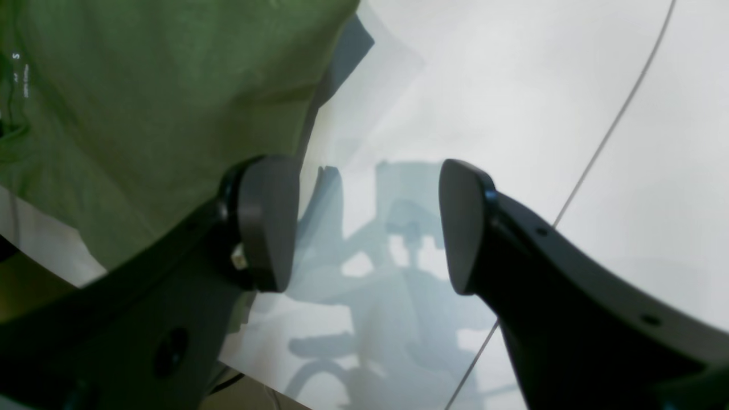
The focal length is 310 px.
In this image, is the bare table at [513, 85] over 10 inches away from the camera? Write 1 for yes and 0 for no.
0
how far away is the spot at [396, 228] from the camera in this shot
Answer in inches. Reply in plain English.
Looks like 7.0 inches.
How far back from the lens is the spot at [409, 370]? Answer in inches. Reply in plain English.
The depth is 8.0 inches.
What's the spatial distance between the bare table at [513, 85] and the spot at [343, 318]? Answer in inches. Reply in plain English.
approx 6.5 inches
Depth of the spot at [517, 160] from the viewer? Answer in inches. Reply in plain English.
Roughly 6.0 inches.
